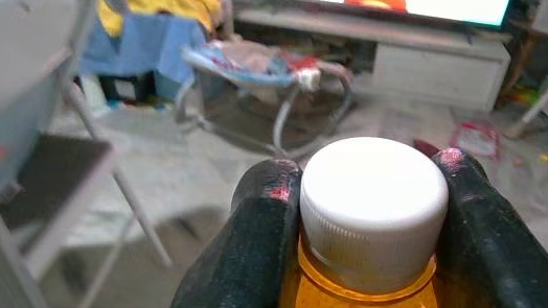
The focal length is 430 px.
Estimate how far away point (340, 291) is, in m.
0.08
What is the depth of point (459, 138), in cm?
172.8
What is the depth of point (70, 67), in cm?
76.3
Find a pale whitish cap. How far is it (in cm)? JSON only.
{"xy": [373, 194], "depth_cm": 7.2}
